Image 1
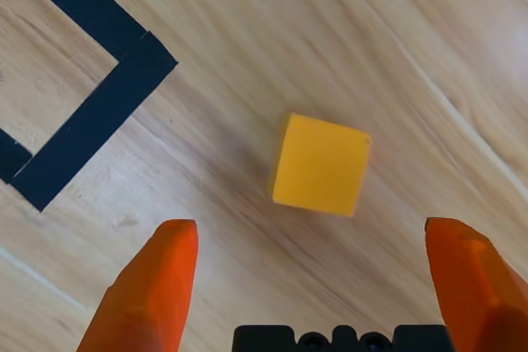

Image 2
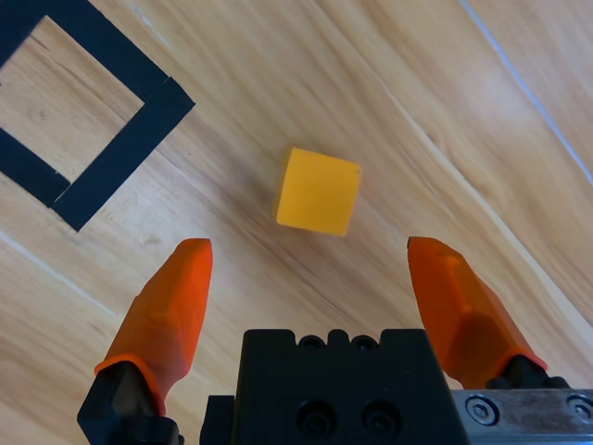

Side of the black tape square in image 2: left.
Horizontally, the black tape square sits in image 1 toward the left.
